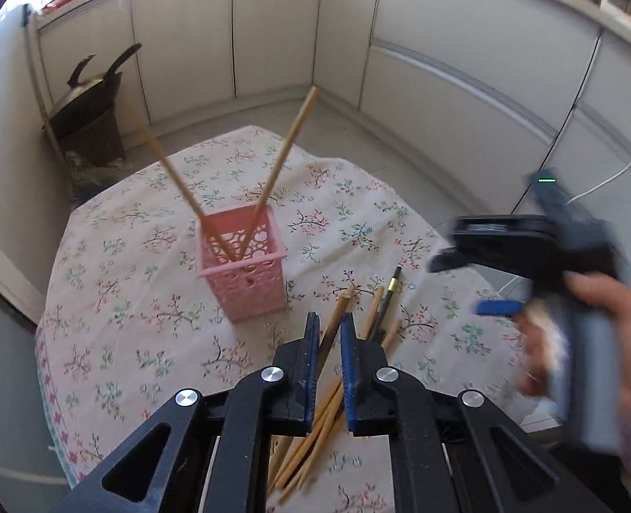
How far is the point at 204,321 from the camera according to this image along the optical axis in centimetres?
29.0

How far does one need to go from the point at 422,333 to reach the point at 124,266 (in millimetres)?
398

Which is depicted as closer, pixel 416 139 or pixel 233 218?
pixel 233 218

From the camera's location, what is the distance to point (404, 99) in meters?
0.796

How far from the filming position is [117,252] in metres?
0.331

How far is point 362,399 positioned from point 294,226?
0.322 meters

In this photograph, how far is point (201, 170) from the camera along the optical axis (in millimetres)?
442

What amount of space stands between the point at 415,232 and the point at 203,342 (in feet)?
1.042

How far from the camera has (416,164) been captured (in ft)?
3.069

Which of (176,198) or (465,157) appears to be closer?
(176,198)

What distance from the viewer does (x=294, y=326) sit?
293mm

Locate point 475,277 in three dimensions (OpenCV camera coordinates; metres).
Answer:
(0.222, 0.029, 0.339)

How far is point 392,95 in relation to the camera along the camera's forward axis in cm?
83.3

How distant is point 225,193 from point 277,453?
0.356m

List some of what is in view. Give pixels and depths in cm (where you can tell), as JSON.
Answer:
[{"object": "stand", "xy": [99, 140]}, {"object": "floral cloth", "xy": [130, 274], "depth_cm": 31.4}, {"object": "gold band", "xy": [393, 283]}, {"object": "pink perforated basket", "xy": [242, 266], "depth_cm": 21.7}]

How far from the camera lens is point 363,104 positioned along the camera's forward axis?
990mm

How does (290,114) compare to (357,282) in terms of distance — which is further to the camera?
(290,114)

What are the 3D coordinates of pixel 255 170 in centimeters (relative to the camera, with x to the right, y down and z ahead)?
(-10.1, -14.2, 44.0)
